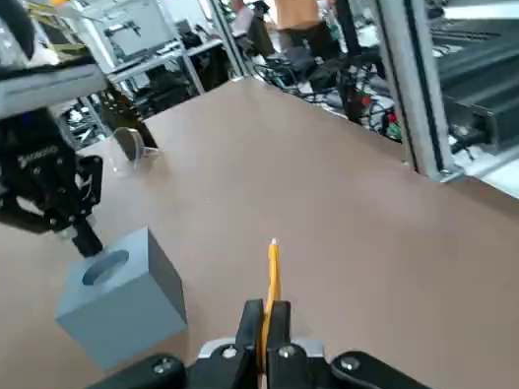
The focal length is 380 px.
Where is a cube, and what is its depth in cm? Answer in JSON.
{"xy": [121, 296], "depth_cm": 34.2}
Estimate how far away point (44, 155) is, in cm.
38.0
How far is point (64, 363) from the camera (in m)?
0.402
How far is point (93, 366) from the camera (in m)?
0.382
